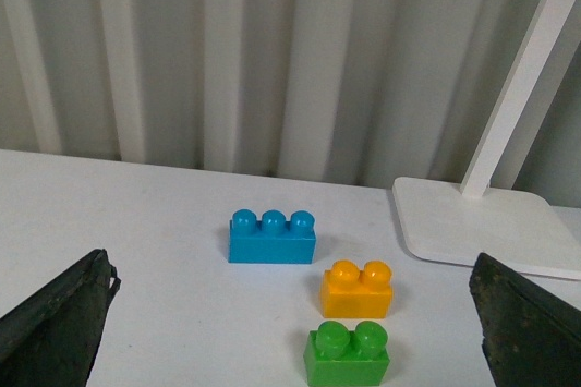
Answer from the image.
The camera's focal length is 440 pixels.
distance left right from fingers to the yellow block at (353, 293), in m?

Roughly 0.095 meters right for the yellow block at (353, 293).

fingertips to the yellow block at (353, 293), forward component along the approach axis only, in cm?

About 23.4 centimeters, forward only.

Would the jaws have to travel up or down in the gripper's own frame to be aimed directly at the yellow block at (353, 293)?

In the gripper frame, the vertical direction toward the yellow block at (353, 293) is down.

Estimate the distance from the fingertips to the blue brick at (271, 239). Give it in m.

About 0.383 meters from the blue brick at (271, 239).

